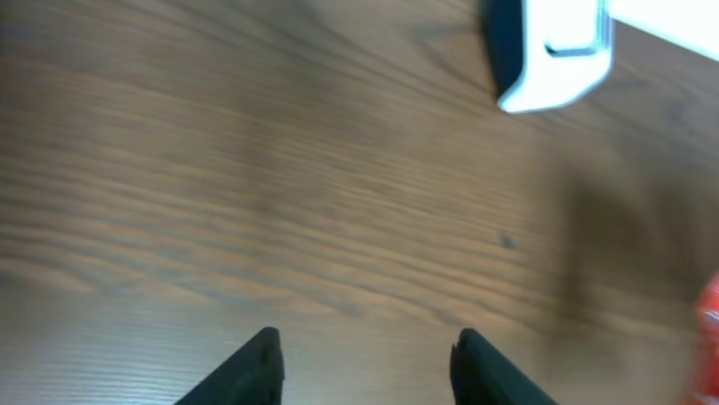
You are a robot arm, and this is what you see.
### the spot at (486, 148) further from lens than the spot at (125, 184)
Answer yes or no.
yes

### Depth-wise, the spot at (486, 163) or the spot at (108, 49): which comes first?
the spot at (108, 49)

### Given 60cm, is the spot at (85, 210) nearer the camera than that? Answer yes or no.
yes

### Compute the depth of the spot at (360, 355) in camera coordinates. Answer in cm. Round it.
31cm

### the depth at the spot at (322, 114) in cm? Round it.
33cm

